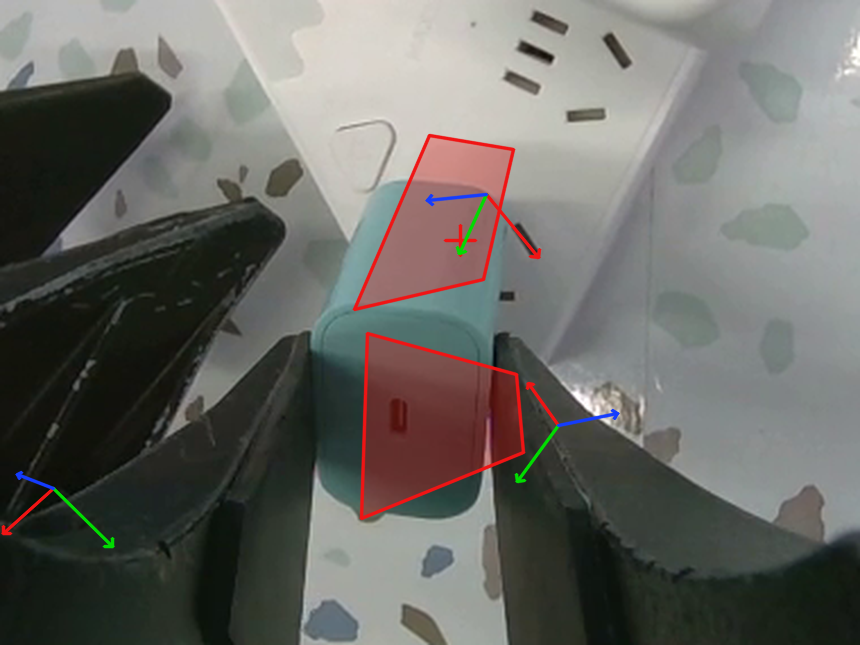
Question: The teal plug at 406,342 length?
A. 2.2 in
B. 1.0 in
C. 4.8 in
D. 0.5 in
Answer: A.

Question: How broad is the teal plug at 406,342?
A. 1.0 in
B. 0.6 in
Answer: A.

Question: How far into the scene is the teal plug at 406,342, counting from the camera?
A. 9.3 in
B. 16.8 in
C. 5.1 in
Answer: C.

